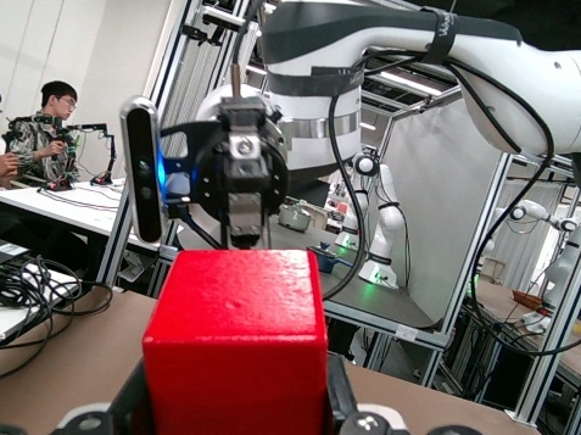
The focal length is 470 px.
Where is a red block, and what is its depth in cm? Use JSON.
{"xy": [235, 335], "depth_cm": 12.2}
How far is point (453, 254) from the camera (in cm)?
206.3
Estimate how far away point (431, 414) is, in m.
1.109
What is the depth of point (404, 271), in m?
2.574
